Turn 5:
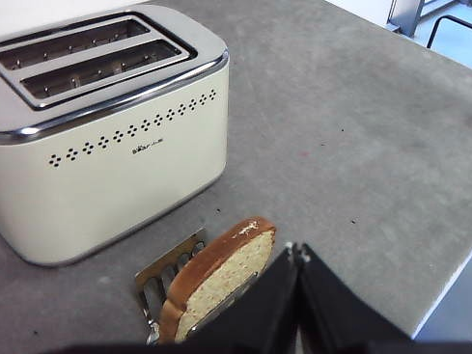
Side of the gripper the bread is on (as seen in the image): left
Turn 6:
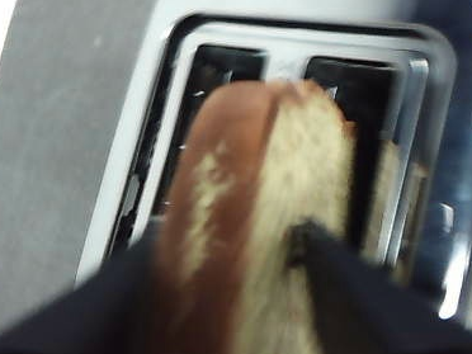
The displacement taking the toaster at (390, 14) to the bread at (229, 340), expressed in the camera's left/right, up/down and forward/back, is 5.7 centimetres to the left, 7.2 centimetres down and 12.1 centimetres back.
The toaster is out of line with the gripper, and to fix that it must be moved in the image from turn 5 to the right.
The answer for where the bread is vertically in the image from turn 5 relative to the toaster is down.
